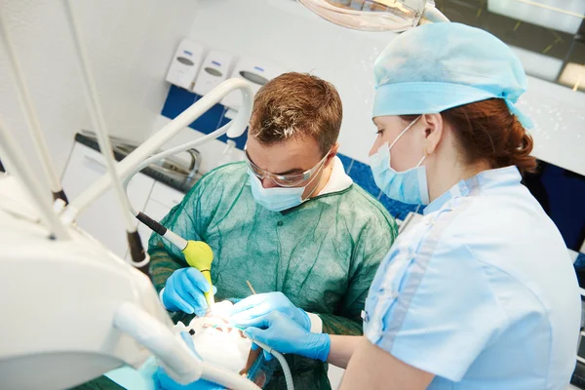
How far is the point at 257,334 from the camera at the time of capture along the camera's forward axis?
1261 mm

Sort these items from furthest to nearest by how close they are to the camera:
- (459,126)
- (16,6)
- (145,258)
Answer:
(16,6), (459,126), (145,258)

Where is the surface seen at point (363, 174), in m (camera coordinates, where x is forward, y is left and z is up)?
(3.40, -0.48, 0.14)

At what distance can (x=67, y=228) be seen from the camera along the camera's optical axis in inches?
21.5

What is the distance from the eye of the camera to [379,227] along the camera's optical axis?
156cm

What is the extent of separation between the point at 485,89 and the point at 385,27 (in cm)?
42

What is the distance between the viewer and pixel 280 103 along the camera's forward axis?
4.75 feet

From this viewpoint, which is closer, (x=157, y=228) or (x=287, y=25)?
(x=157, y=228)

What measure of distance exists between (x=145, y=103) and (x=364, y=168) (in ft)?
5.82

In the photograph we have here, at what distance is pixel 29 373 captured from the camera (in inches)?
18.8

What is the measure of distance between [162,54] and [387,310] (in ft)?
11.0

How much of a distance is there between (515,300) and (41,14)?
305 cm

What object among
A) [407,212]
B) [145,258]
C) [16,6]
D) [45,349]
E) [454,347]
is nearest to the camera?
[45,349]

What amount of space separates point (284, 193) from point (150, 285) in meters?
0.95

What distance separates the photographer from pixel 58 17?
3.04m

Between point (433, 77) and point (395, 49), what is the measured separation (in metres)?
0.13

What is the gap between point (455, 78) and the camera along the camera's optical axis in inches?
43.5

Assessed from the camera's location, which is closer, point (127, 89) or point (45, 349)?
point (45, 349)

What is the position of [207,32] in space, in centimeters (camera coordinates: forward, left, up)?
(386, 66, 125)

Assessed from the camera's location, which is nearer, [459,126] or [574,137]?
[459,126]

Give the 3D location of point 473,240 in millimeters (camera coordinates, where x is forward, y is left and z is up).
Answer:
(853, -309, -77)

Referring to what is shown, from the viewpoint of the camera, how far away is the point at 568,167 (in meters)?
2.95

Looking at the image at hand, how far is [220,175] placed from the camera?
165 cm
